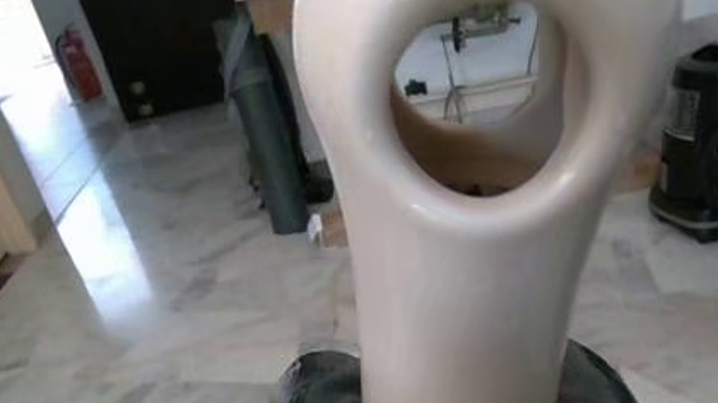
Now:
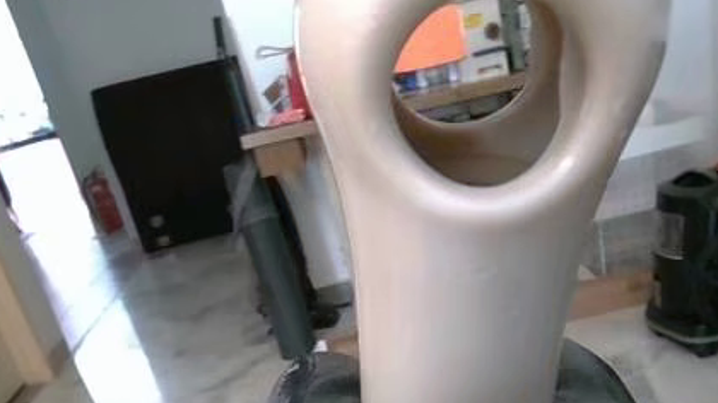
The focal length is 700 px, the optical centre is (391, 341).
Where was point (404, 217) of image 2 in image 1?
moved
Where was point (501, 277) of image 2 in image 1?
moved
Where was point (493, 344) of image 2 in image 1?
moved
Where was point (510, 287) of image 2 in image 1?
moved
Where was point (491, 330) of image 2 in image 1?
moved
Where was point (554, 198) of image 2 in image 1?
on the gripper
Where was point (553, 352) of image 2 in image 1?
on the gripper
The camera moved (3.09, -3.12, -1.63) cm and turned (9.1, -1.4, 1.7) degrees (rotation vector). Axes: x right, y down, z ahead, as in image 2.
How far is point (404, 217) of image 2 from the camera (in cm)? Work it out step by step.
In image 1: it moved, so can't triangulate
Depth ≈ 6.2 cm
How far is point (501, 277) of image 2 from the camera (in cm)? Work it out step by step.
In image 1: it moved, so can't triangulate
Depth ≈ 6.5 cm
